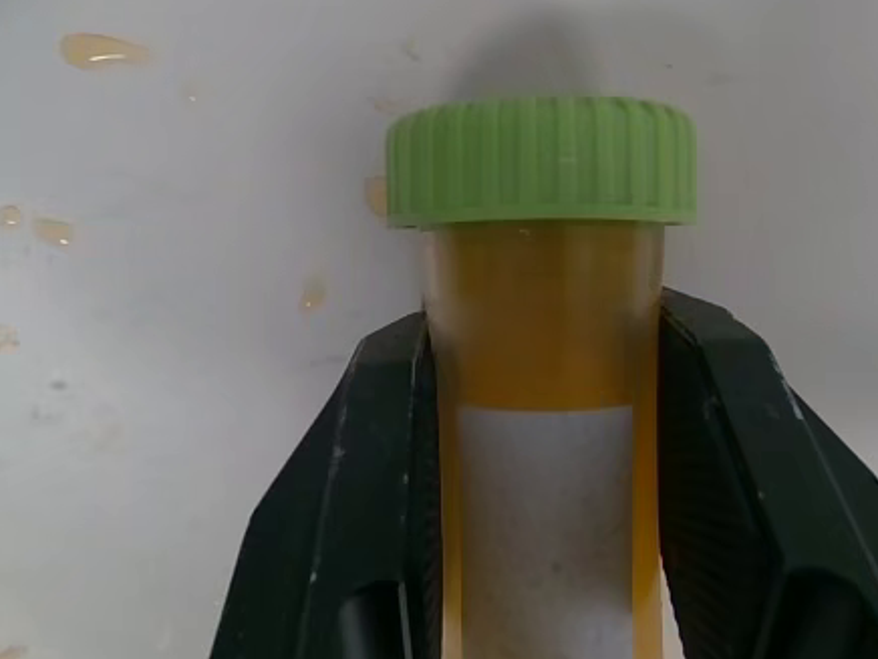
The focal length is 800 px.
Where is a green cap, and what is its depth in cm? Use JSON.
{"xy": [532, 158], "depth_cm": 7.8}
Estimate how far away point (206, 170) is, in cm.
11.4
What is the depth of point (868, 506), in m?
0.06
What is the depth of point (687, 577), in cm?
7.9
